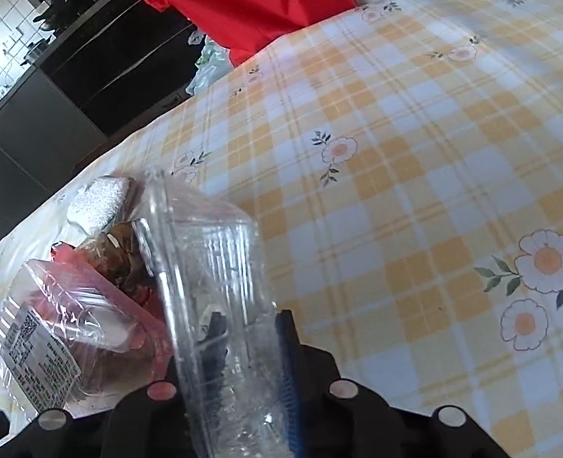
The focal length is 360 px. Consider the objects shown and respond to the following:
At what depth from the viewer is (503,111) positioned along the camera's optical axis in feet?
0.725

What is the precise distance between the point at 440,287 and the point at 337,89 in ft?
0.763

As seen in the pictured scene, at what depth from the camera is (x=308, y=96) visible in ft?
1.152

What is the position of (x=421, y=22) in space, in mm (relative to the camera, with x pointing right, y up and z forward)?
(171, 243, 347)

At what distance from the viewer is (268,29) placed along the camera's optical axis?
45.5 cm

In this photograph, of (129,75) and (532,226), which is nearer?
(532,226)

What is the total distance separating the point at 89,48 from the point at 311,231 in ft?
6.425

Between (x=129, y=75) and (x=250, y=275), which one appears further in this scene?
(x=129, y=75)

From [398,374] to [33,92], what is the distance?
2.283m

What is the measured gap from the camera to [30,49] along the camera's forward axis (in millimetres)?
1750

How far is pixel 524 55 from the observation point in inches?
9.47

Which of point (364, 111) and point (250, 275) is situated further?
point (364, 111)

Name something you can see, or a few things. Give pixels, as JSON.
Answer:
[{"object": "clear plastic clamshell box", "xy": [214, 304]}]

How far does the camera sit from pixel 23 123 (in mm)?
1678

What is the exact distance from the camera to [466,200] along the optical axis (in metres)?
0.199

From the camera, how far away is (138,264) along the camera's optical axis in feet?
0.806

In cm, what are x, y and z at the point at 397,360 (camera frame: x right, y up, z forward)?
(6.0, -6.6, 16.6)

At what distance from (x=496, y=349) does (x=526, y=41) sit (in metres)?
0.295
